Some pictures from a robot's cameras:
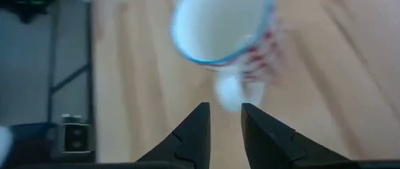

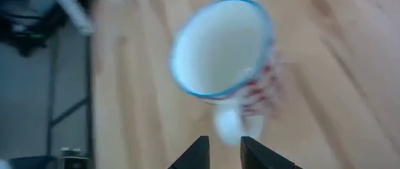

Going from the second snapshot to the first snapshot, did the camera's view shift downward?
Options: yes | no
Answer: yes
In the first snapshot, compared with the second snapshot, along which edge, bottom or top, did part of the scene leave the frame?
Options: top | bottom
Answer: top
